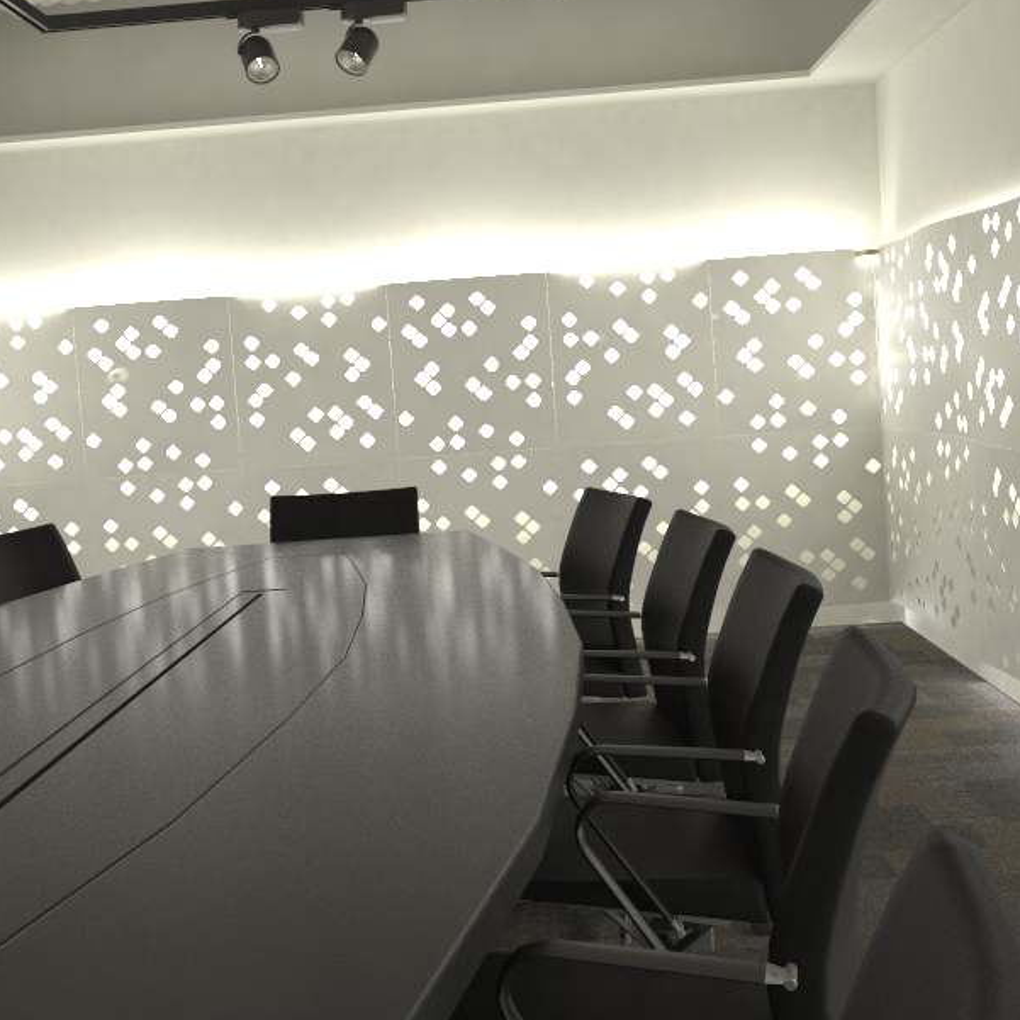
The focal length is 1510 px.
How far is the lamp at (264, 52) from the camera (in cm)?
405.9
